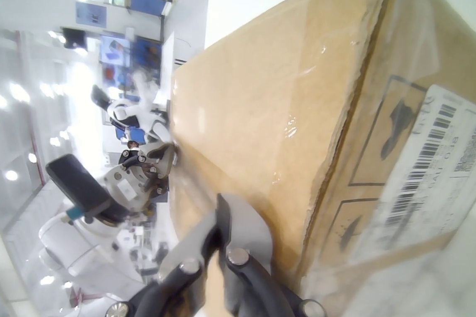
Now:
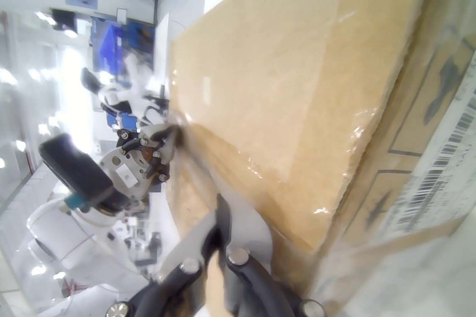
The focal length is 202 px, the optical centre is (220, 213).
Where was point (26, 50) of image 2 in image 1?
[39, 67]
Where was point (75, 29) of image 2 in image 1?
[85, 47]
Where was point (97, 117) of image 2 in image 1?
[106, 130]
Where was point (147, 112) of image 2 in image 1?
[154, 126]
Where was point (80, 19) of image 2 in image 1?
[90, 37]
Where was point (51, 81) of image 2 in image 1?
[62, 97]
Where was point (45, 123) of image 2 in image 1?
[56, 136]
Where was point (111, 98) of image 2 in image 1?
[119, 113]
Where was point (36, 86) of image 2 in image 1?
[48, 101]
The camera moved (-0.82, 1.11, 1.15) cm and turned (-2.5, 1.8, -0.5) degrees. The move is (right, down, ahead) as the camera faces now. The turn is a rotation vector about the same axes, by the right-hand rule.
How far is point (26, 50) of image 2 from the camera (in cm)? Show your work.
Match in image 1: (39, 67)
Lens distortion: too large to triangulate
Estimated depth ≈ 406.4 cm
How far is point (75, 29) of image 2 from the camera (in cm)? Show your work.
Match in image 1: (85, 47)
Lens distortion: too large to triangulate
Estimated depth ≈ 422.6 cm
